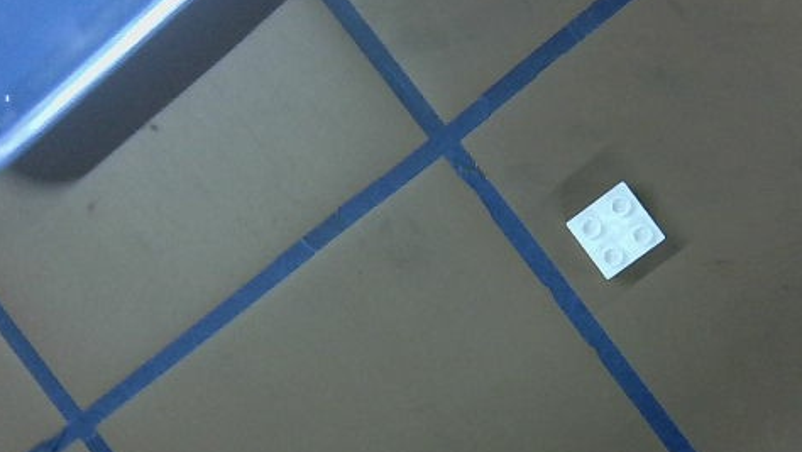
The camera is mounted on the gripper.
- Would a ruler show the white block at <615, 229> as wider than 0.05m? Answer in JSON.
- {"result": false}
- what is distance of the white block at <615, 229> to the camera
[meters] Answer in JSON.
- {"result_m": 0.35}
